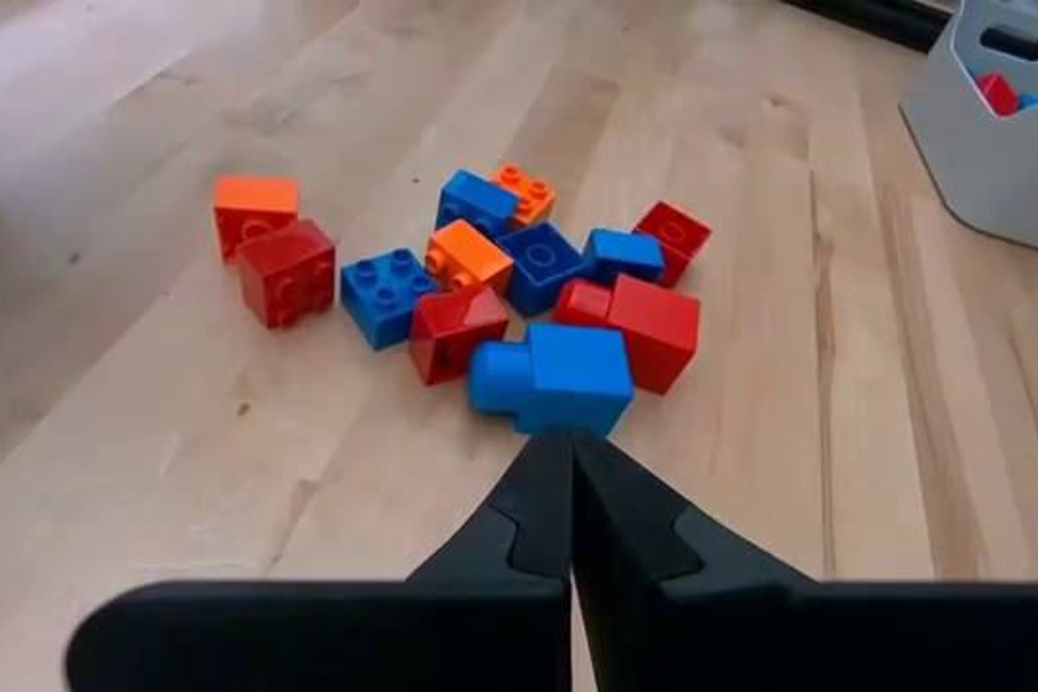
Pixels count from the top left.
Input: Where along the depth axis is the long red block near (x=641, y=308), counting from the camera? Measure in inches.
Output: Roughly 10.1 in.
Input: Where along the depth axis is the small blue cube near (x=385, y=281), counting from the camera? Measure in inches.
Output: Roughly 9.9 in.
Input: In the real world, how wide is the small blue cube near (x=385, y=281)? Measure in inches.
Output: Close to 1.4 in.
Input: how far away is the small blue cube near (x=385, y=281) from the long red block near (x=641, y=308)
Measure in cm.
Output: Straight line: 10.5 cm.
